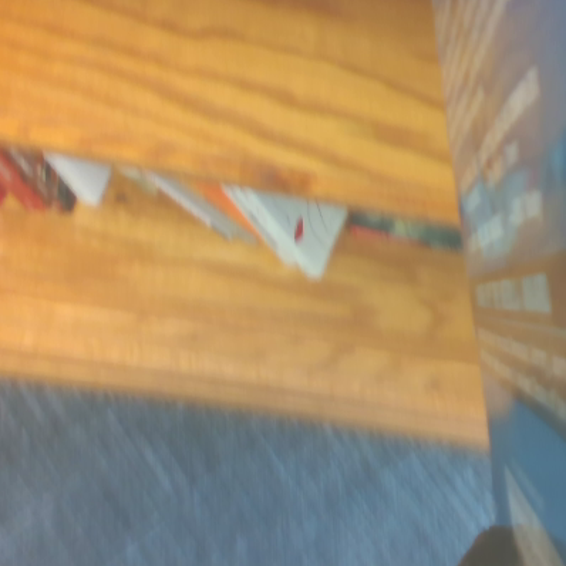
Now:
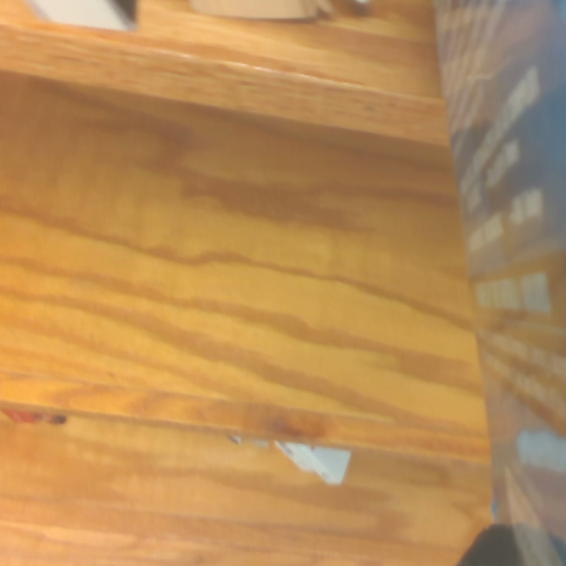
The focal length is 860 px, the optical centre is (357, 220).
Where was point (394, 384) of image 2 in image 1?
[370, 148]
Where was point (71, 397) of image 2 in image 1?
[93, 143]
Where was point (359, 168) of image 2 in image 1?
out of view
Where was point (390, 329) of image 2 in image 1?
[368, 103]
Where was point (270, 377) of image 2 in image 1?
[263, 136]
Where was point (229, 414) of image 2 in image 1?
[228, 163]
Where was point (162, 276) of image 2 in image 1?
[168, 47]
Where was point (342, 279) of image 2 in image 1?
[327, 59]
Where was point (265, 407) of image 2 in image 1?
[258, 159]
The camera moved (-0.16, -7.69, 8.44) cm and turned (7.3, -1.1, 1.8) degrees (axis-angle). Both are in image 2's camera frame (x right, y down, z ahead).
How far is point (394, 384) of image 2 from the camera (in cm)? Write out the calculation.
Same point in image 1: (370, 148)
Lens distortion: small
With the camera's turn undone = (370, 148) rotated by (-7.3, 1.1, -1.8) degrees = (386, 257)
Disparity in y = 257 - 384 = -127 px
Pixels from centre = 257 - 220 = 37 px
Depth = (focal length * move down - pixels from centre * move ahead) / disparity = (860 * (-7.69) - 37 * 8.44) / (-127) = (-6613.4 - 312.28) / (-127) = -6925.68 / (-127) = 54.5 cm
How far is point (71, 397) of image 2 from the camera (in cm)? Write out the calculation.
Same point in image 1: (93, 143)
Lens distortion: small
With the camera's turn undone = (93, 143) rotated by (-7.3, 1.1, -1.8) degrees = (111, 261)
Disparity in y = 261 - 397 = -136 px
Pixels from centre = 261 - 220 = 41 px
Depth = (focal length * move down - pixels from centre * move ahead) / disparity = (860 * (-7.69) - 41 * 8.44) / (-136) = (-6613.4 - 346.04) / (-136) = -6959.44 / (-136) = 51.2 cm
